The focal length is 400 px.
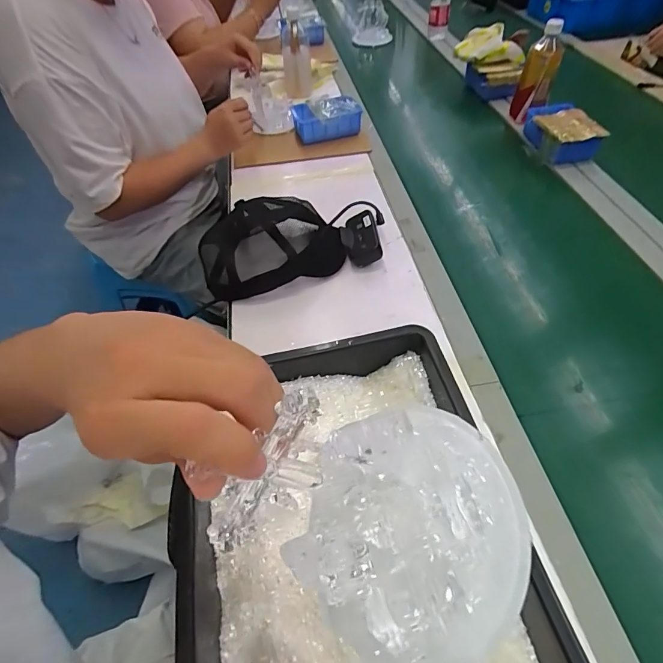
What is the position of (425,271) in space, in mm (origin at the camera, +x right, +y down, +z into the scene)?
(149, -95, 638)

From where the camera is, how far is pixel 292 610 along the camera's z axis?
34.1 centimetres

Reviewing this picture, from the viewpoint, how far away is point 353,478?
0.788 feet

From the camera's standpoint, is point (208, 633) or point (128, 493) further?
point (128, 493)

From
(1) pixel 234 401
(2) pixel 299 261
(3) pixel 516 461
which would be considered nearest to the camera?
(1) pixel 234 401

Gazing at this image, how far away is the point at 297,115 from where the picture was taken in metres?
0.925

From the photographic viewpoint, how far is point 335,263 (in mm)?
637

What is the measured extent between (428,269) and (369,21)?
1164 millimetres

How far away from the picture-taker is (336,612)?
0.342 metres

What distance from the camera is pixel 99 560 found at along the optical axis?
868 millimetres

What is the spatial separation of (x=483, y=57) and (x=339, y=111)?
16.14 inches

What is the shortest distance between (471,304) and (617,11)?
133.4cm

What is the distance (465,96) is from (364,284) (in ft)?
2.554

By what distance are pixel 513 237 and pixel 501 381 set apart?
0.307 meters

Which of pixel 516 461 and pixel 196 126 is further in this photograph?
pixel 196 126

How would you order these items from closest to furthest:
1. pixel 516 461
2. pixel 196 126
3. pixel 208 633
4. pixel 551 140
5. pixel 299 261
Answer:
1. pixel 208 633
2. pixel 516 461
3. pixel 299 261
4. pixel 551 140
5. pixel 196 126

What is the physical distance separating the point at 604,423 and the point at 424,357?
0.827 feet

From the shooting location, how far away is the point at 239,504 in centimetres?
19.2

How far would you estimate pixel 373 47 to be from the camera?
4.474 ft

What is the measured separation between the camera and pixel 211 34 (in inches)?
38.91

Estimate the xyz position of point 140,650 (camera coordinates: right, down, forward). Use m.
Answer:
(-0.198, 0.330, 0.416)

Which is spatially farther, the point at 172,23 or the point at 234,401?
the point at 172,23

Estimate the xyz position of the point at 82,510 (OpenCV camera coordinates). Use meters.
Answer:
(-0.561, 0.403, 0.909)
